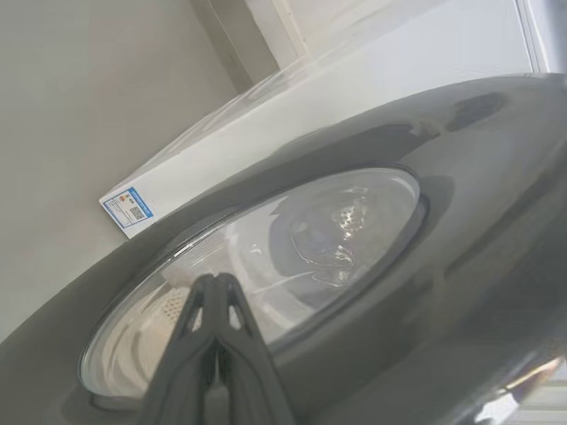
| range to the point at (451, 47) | 38 centimeters. |
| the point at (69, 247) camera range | 57 centimeters. |
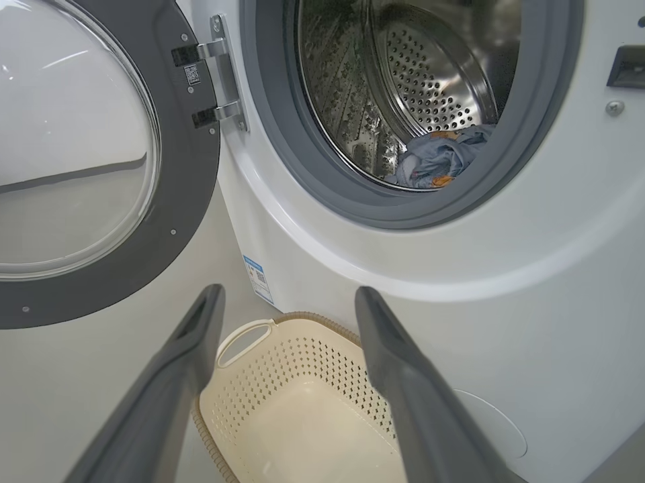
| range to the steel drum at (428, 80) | 55 centimeters. |
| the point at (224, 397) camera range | 44 centimeters. |
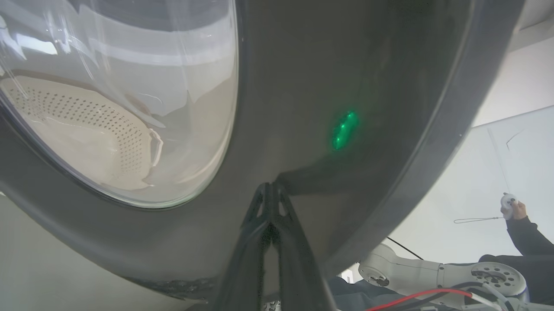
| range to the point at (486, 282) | 32 centimeters. |
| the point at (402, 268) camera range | 40 centimeters. |
